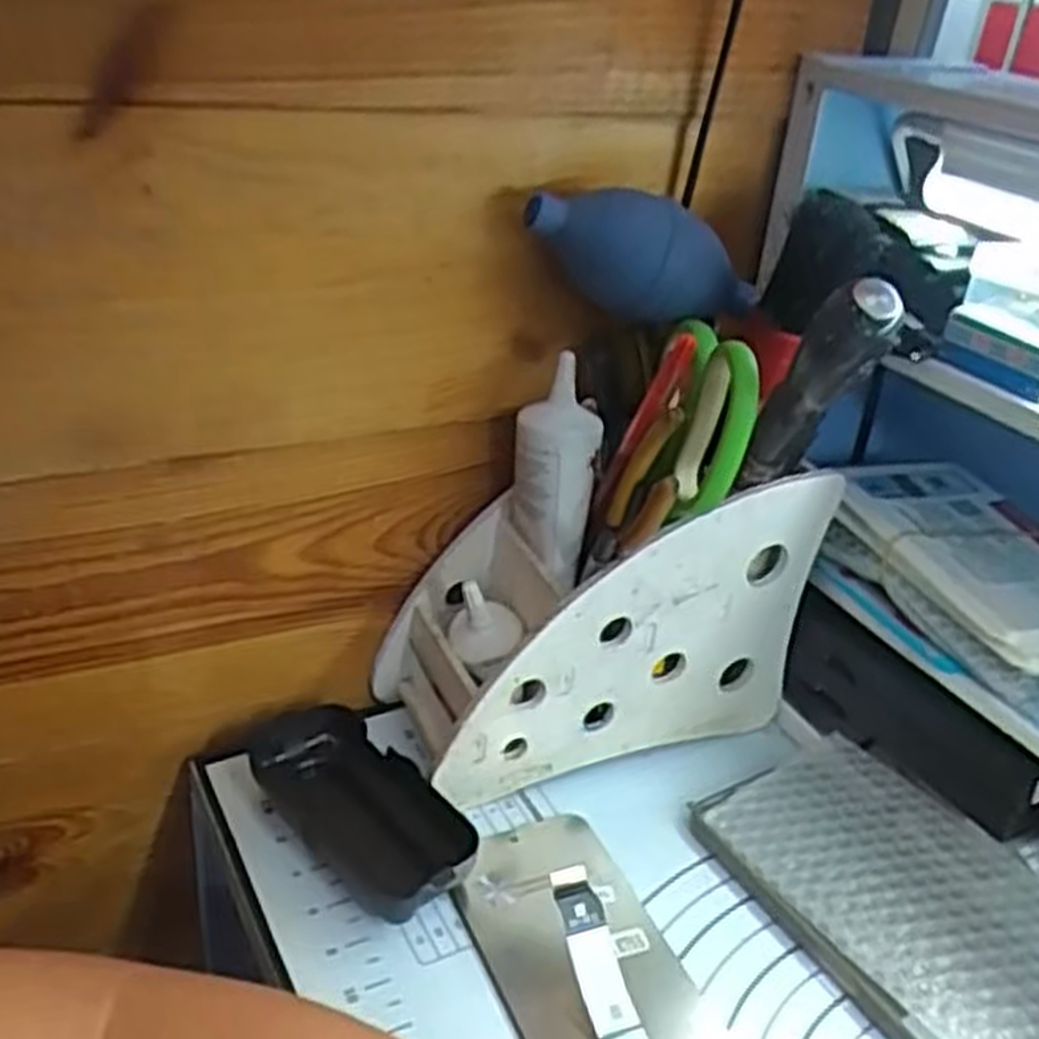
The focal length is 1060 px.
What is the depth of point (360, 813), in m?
0.44
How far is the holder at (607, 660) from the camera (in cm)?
49.3
